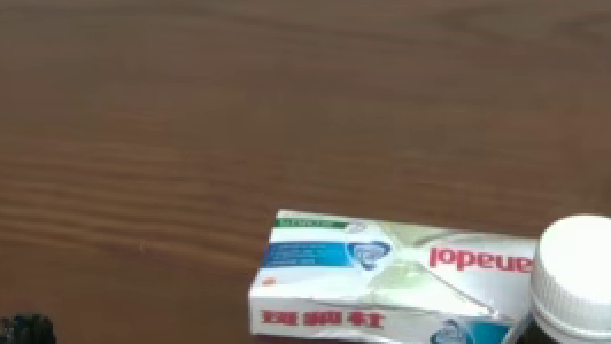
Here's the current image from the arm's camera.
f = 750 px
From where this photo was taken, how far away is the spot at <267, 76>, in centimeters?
It's roughly 47.2 centimeters from the lens.
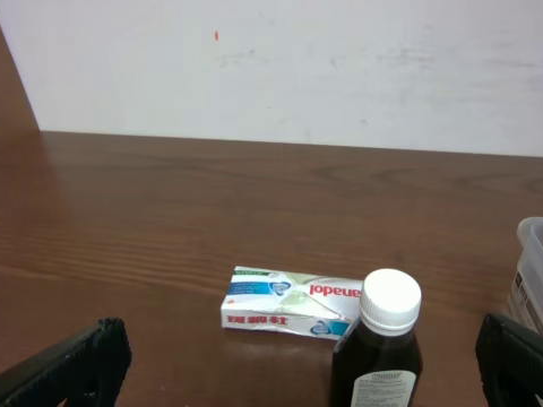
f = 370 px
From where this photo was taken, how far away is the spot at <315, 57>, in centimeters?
It's roughly 55.1 centimeters from the lens.
